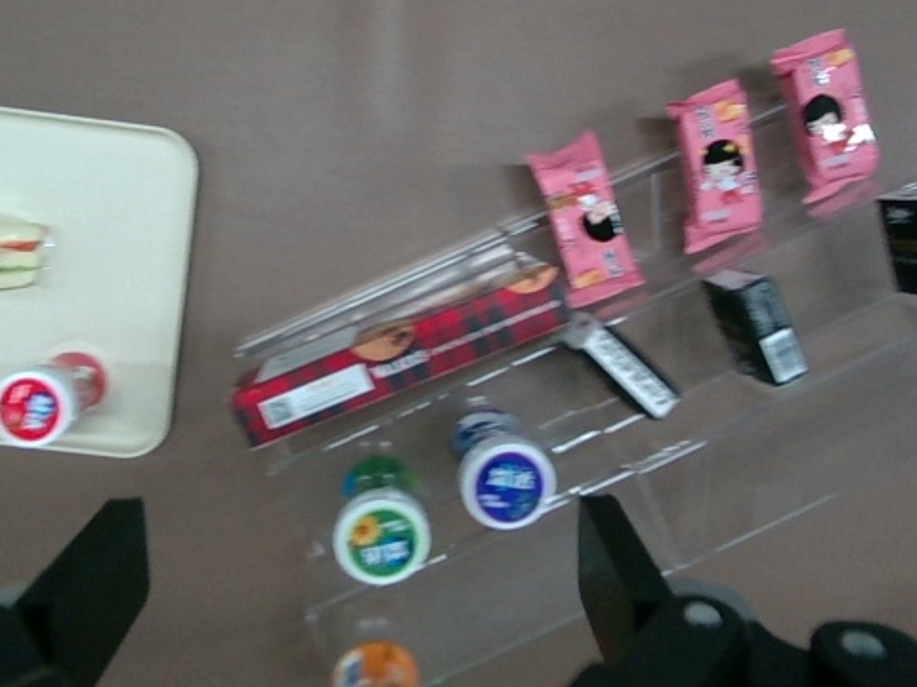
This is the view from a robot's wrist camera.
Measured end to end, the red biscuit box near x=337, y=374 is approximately 23.5 cm.
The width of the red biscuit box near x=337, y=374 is 4.5 cm.
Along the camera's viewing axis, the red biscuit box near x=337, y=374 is 49.4 cm out.
